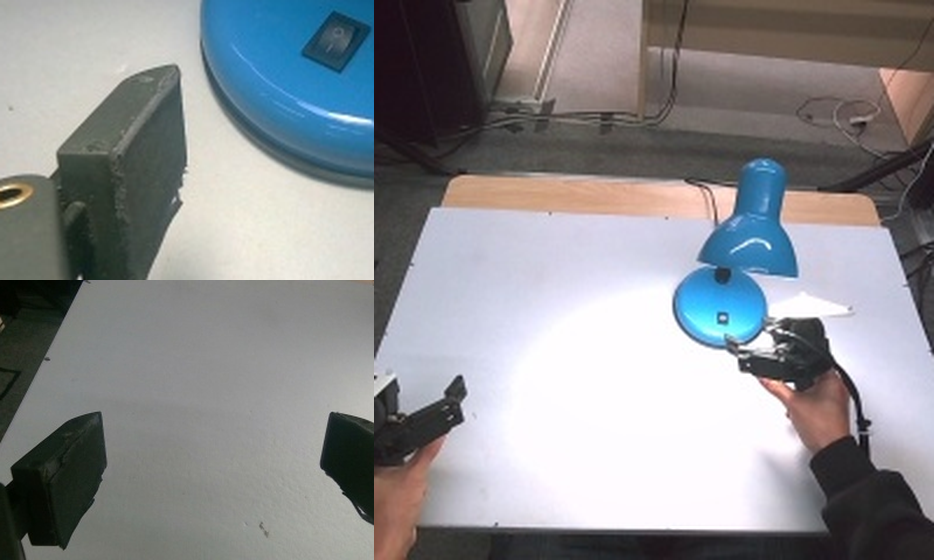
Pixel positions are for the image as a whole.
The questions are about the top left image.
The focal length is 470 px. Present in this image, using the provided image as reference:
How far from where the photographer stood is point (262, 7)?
0.167 m

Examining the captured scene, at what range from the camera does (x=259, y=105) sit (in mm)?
156

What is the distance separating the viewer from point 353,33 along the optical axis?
0.493 feet

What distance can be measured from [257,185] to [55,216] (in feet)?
0.341

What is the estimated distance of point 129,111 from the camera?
0.085 metres

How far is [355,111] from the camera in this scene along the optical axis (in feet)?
0.461

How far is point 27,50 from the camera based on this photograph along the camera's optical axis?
0.731ft

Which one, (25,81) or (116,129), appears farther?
(25,81)

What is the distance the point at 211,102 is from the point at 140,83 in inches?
3.62

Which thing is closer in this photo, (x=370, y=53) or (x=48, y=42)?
(x=370, y=53)

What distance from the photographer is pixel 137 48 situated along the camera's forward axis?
20.7 cm

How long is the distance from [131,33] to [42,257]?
0.161 m

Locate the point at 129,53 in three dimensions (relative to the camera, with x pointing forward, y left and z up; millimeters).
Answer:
(207, 23, 37)

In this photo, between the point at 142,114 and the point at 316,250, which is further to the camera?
the point at 316,250

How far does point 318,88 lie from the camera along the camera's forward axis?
0.147 m

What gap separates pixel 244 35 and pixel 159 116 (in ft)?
0.280

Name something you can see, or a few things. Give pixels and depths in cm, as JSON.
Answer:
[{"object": "black rocker switch", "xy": [333, 38], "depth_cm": 15.1}]

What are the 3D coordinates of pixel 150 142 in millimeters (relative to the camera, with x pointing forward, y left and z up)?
(86, 6, 0)
